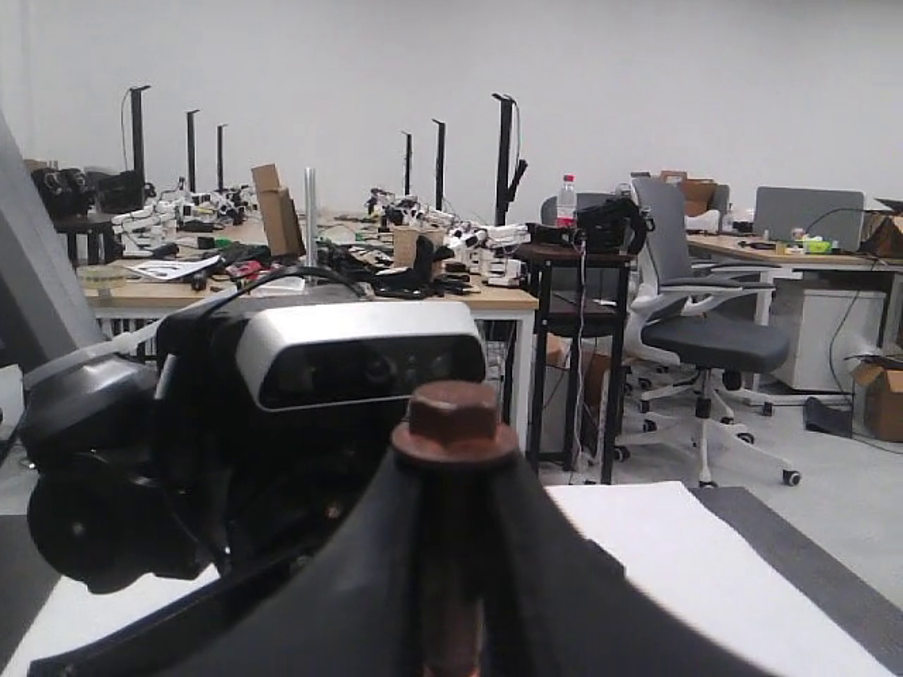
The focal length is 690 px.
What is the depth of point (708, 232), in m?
4.583
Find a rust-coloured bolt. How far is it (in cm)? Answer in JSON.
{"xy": [453, 426], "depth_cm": 10.4}
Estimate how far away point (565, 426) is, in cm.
259.8
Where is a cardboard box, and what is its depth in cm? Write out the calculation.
Position in the image: (879, 384)
Edge pixels: (877, 364), (877, 437)
Size in pixels = 437 - 364 = 73 px
True size: about 33.2 cm
Distance = focal length * true size / size in pixels = 690 * 33.2 / 73 = 313.8 cm
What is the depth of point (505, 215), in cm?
227.7
